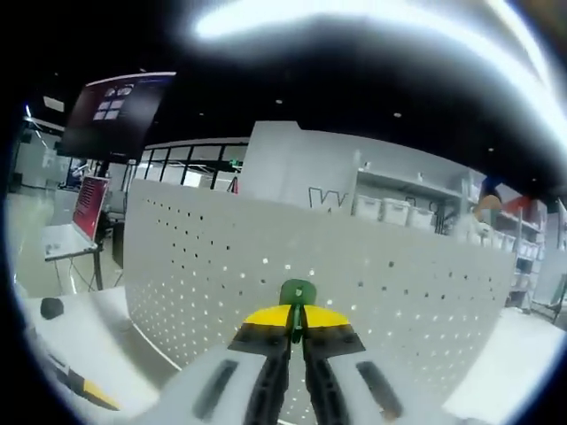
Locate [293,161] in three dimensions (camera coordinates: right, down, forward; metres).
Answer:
(0.000, -0.867, 2.854)

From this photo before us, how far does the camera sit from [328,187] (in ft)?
8.866

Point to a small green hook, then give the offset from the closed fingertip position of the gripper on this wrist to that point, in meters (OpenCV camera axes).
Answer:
(298,291), offset (-0.008, -0.005, -0.008)

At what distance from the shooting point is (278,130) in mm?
2961

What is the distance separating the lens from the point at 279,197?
9.269ft

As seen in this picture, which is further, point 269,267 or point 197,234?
point 197,234

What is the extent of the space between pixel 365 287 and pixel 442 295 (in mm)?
96

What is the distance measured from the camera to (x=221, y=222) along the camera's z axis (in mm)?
217

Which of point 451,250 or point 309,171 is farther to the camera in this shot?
point 309,171

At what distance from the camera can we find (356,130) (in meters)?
2.621

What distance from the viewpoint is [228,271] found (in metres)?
0.210

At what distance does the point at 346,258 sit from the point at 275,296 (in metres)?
0.087

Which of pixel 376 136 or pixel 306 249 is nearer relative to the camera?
pixel 306 249

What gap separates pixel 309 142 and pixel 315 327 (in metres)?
3.036

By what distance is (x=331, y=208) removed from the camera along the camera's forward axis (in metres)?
2.670

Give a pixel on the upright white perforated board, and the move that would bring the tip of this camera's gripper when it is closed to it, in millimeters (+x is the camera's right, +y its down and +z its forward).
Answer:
(381, 274), offset (76, 3, 38)

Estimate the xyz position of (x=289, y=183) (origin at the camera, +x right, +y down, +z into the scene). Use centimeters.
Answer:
(-6.8, -50.5, 283.0)

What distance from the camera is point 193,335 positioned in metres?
0.223

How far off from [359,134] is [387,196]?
114.0 centimetres
